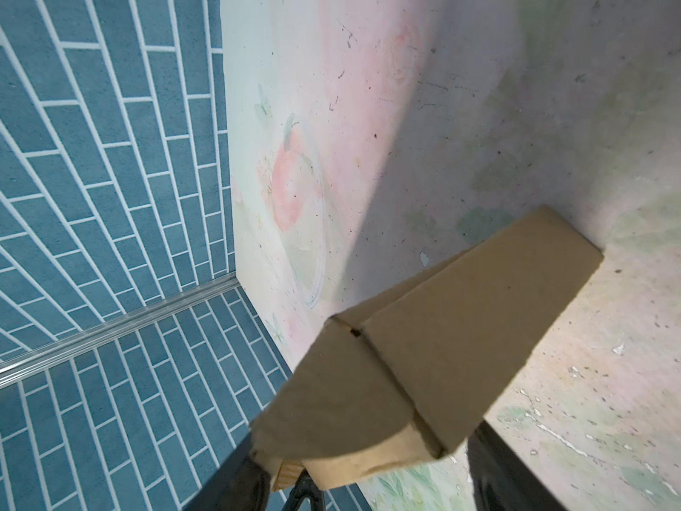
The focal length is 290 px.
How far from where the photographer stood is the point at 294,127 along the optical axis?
1.138ft

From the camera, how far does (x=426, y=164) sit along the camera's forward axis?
0.703 ft

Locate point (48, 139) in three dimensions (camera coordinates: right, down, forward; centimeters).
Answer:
(-38.2, -14.3, 42.7)

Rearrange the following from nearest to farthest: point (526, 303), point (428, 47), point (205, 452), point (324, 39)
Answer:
point (526, 303), point (428, 47), point (324, 39), point (205, 452)

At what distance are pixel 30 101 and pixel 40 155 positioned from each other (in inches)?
2.80

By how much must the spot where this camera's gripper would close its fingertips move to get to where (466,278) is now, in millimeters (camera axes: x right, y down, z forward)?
(40, -46, 13)

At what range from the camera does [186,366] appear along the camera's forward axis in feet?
2.399

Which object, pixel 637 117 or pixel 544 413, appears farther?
pixel 544 413

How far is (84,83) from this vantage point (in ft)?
1.334

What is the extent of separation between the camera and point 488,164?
176mm

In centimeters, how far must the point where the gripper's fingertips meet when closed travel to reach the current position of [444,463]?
30.7

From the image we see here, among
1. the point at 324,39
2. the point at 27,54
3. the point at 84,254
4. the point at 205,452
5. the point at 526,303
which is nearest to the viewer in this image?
the point at 526,303

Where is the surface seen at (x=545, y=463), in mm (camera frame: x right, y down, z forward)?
(163, 154, 206)

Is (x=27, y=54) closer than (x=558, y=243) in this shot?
No

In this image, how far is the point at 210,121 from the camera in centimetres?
52.8

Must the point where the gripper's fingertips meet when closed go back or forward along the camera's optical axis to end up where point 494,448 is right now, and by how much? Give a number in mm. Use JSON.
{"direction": "back", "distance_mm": 20}

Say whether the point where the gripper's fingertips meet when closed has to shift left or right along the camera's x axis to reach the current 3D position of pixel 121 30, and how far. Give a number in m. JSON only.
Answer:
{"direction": "left", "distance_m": 0.271}

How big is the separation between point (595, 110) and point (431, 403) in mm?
150

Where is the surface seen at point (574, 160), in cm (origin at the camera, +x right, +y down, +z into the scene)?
(12.2, -4.6, 14.0)

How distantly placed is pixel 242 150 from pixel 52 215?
306 mm

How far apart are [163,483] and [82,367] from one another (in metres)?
0.306

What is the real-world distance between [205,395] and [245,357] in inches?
4.54

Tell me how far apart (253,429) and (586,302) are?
184 mm

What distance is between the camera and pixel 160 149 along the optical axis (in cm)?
51.6

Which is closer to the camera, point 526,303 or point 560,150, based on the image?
point 526,303

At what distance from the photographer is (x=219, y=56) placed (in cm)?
46.4

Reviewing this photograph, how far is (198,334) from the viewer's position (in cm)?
78.0
